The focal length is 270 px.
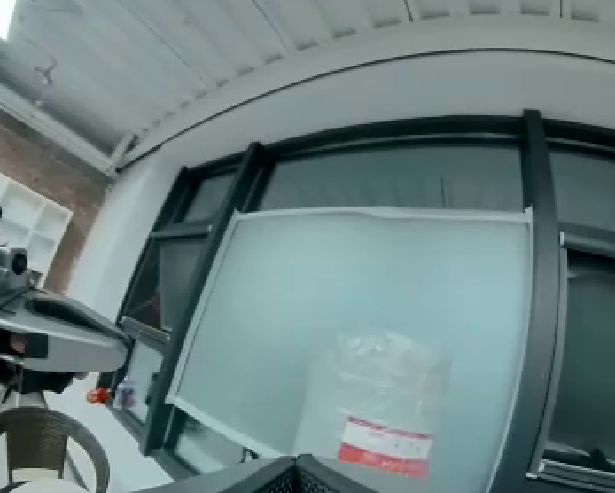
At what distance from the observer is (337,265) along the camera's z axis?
1.20m

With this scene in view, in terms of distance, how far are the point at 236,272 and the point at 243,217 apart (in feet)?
1.27

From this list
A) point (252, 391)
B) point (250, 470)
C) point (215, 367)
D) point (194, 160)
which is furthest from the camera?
point (194, 160)

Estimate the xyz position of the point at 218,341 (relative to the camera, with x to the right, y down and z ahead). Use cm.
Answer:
(-47.8, 48.9, 131.7)

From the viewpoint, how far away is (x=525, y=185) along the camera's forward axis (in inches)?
40.46

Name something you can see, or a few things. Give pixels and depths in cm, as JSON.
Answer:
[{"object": "bottle", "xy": [385, 392], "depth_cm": 35.0}]

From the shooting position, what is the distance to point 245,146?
6.570 ft

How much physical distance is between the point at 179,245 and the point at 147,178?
2.420ft

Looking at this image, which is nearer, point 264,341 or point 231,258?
point 264,341

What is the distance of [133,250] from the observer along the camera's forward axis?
202.1cm

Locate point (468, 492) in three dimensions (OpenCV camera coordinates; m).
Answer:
(0.538, 0.745, 0.540)

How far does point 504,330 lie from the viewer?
2.509ft

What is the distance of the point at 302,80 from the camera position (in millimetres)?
1431

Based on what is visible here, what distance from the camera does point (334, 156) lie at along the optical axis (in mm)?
1690

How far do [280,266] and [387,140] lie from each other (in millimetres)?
923

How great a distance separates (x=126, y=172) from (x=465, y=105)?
3037 mm

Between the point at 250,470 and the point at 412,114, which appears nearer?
the point at 250,470

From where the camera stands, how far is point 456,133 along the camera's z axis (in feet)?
4.31
